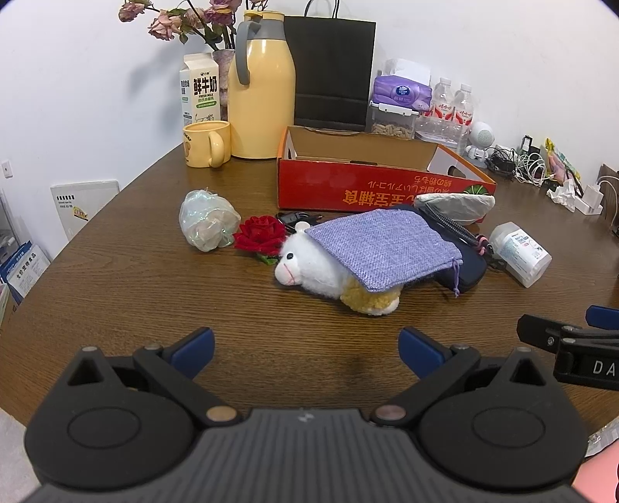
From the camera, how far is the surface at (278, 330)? 23.4 cm
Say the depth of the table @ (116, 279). 26.4 cm
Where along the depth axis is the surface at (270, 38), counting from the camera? 42.5 cm
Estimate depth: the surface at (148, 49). 59.1 cm
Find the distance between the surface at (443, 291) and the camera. 28.0 cm
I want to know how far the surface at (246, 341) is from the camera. 22.3 cm
